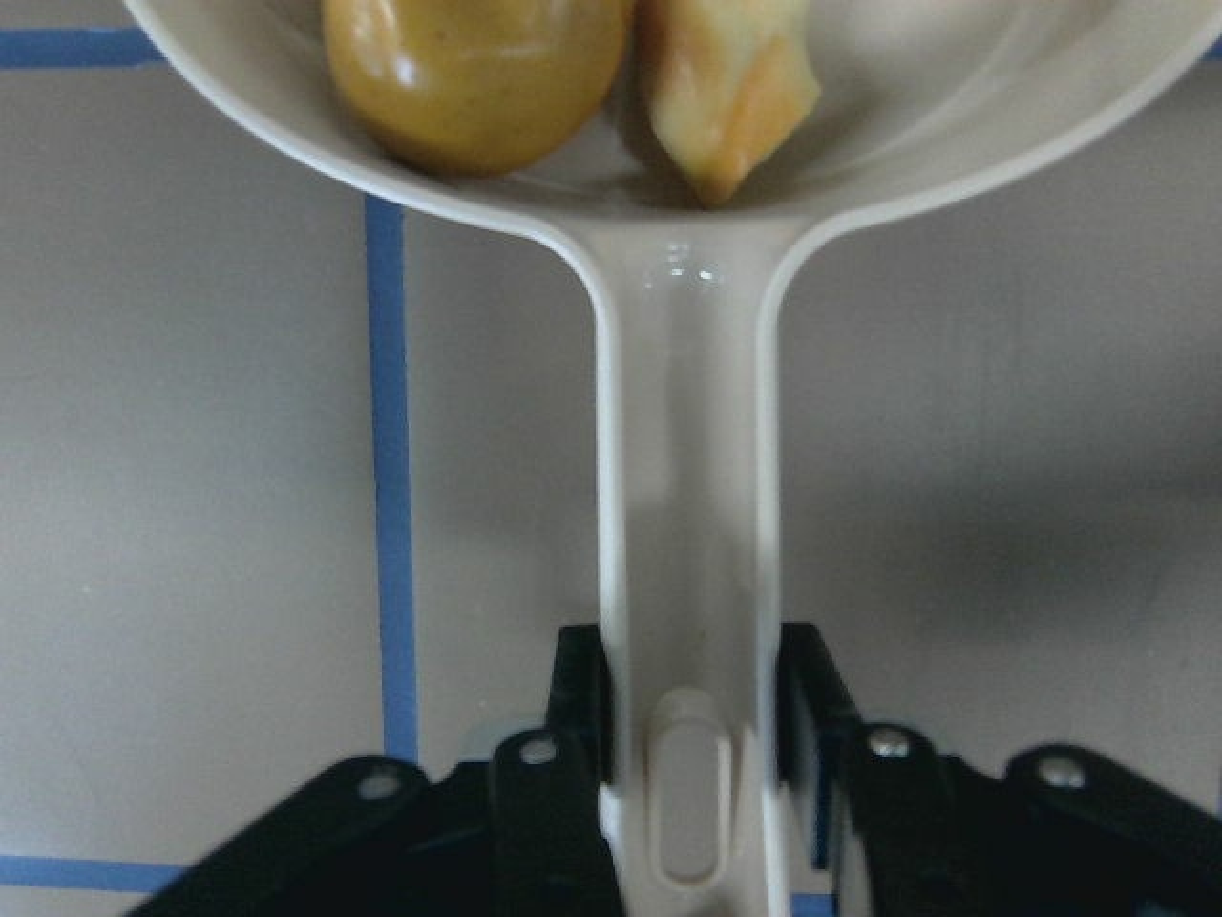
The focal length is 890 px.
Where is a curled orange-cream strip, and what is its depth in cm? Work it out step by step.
Position in the image: (726, 86)
Edge pixels: (646, 103), (816, 103)
Span in pixels = 816 - 646 = 170 px
True span ~ 3.6 cm
Depth = focal length * true span / span in pixels = 890 * 3.6 / 170 = 18.8 cm
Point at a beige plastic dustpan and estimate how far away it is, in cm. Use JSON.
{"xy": [688, 478], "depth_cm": 15.6}
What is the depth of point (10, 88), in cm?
23.5
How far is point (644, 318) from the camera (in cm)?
15.5
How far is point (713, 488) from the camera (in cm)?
15.6
